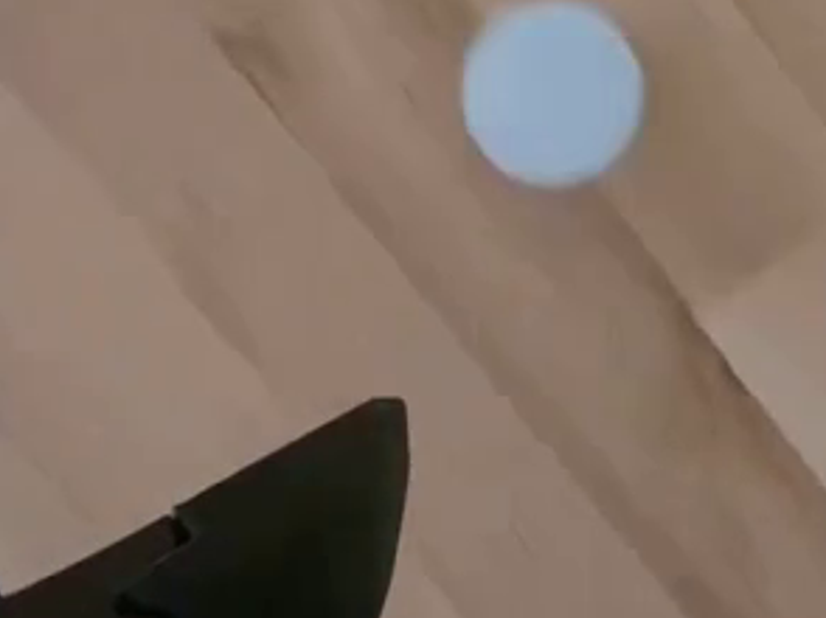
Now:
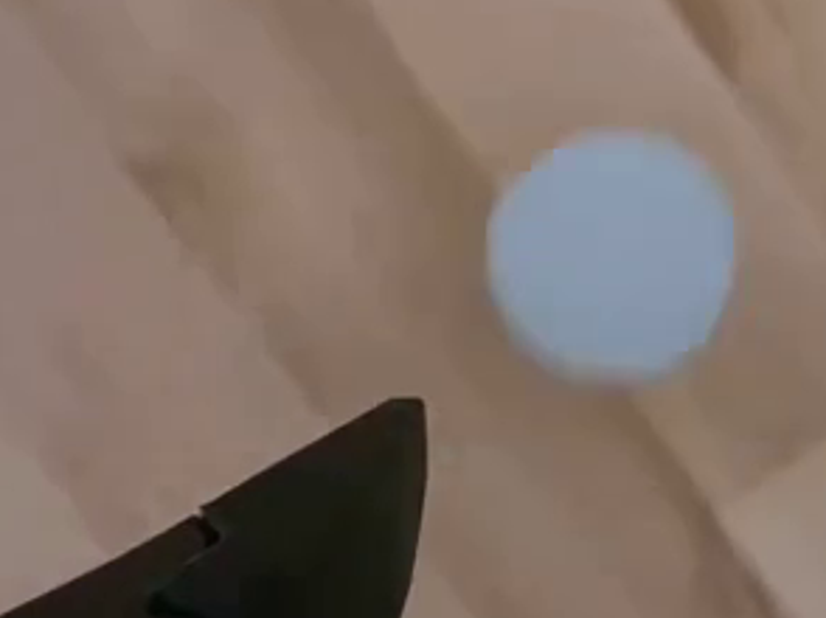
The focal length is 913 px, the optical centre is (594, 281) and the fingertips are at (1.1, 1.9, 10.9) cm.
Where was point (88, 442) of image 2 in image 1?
[205, 262]
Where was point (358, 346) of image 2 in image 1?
[396, 176]
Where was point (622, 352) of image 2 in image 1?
[556, 162]
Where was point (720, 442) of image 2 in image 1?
[696, 257]
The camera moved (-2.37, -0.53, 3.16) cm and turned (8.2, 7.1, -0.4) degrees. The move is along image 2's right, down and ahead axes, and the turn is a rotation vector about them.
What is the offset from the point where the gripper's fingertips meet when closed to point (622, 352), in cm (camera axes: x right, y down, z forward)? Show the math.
Match in image 1: (556, 162)
Lens distortion: small
Corrected for the turn = (556, 162) rotated by (-8.2, -7.1, 0.4) degrees = (442, 292)
Disparity in x = 442 - 622 = -180 px
Pixels from centre = 442 - 594 = -152 px
Depth = (focal length × move right - pixels from centre × move ahead) / disparity = (913 × (-2.37) - (-152) × 3.16) / (-180) = (-2163.81 - (-480.32)) / (-180) = -1683.49 / (-180) = 9.4 cm
Right of the camera = (x - centre x) × depth / focal length = (622 - 594) × 9.4 / 913 = 0.3 cm
Down from the camera = (y - centre y) × depth / focal length = (352 - 281) × 9.4 / 913 = 0.7 cm
Offset = (right, down, depth) - fingertips = (0.3, 0.7, 9.4) - (1.1, 1.9, 10.9) = (-0.8, -1.2, -1.5) cm
Between the fingers? maybe
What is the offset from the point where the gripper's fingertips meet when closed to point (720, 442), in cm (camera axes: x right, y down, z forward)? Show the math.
Match in image 1: (696, 257)
Lens distortion: small
Corrected for the turn = (696, 257) rotated by (-8.2, -7.1, 0.4) degrees = (582, 388)
Disparity in x = 582 - 720 = -138 px
Pixels from centre = 582 - 594 = -12 px
Depth = (focal length × move right - pixels from centre × move ahead) / disparity = (913 × (-2.37) - (-12) × 3.16) / (-138) = (-2163.81 - (-37.92)) / (-138) = -2125.89 / (-138) = 15.4 cm
Right of the camera = (x - centre x) × depth / focal length = (720 - 594) × 15.4 / 913 = 2.1 cm
Down from the camera = (y - centre y) × depth / focal length = (442 - 281) × 15.4 / 913 = 2.7 cm
Offset = (right, down, depth) - fingertips = (2.1, 2.7, 15.4) - (1.1, 1.9, 10.9) = (1.0, 0.8, 4.5) cm
Between the fingers? no
